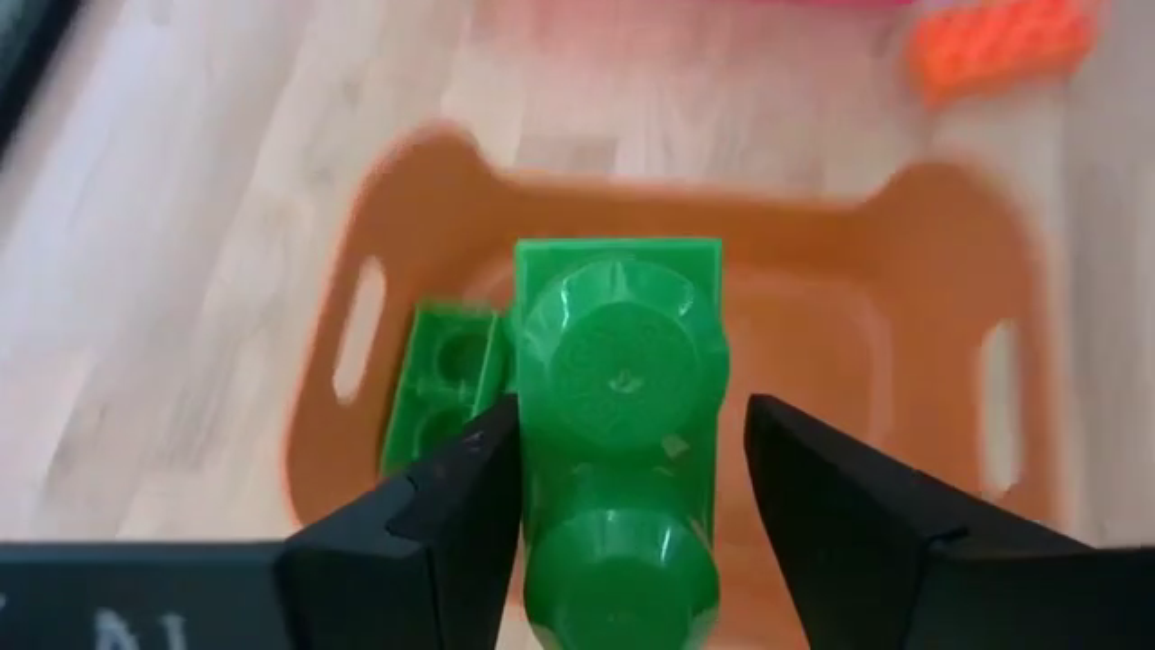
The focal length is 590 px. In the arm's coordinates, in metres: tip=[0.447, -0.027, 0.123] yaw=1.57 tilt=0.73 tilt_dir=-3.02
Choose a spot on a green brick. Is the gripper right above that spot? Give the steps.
Green brick: pixel (619, 390)
Spot straight below the gripper: (636, 433)
Offset right in the picture ≈ -0.001 m
Offset up in the picture ≈ 0.001 m
Picture right, in the arm's axes = (cos(yaw), sin(yaw)) = (cos(1.57), sin(1.57)) = (0.001, 1.000)
Picture up, in the arm's axes = (-sin(yaw), cos(yaw)) = (-1.000, 0.001)
Move = offset right · picture right + offset up · picture up = -0.001 · (0.001, 1.000) + 0.001 · (-1.000, 0.001) = (-0.001, -0.001) m
Target = tip + move = (0.447, -0.027) + (-0.001, -0.001) = (0.446, -0.028) m
Length of the move = √((-0.001)² + (-0.001)²) = 0.001 m
Lined up (within 0.02 m)? 0.001 < 0.02, so yes
